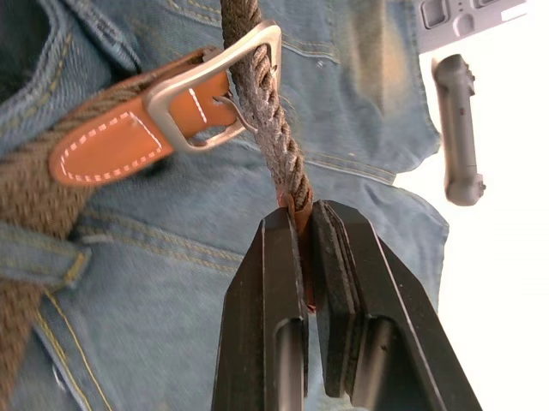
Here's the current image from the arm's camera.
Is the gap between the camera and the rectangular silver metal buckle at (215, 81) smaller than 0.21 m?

yes

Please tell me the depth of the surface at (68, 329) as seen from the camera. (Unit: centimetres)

about 13.5 cm

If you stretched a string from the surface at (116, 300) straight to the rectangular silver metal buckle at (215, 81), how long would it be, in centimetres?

about 10.5 cm

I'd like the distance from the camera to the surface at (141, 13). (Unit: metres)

about 0.154 m

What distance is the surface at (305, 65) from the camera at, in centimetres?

about 23.8 cm

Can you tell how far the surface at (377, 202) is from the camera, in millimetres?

about 301 mm

